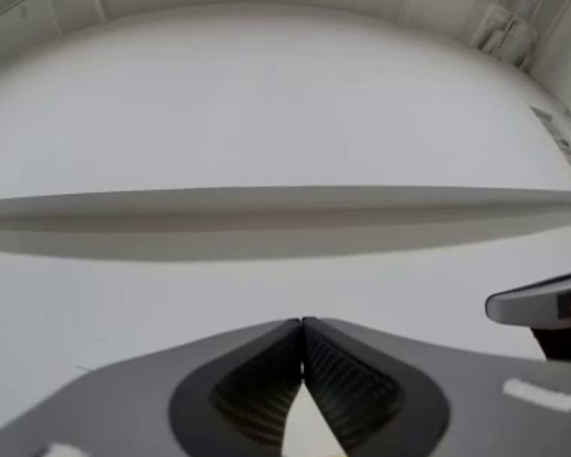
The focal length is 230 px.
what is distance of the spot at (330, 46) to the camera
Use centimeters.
94.0 cm

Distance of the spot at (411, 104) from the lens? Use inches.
31.1 in

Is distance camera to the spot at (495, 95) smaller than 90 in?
yes

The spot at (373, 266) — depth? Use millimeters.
695 mm

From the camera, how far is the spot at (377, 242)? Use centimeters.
73.0 cm

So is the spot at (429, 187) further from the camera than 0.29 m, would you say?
yes

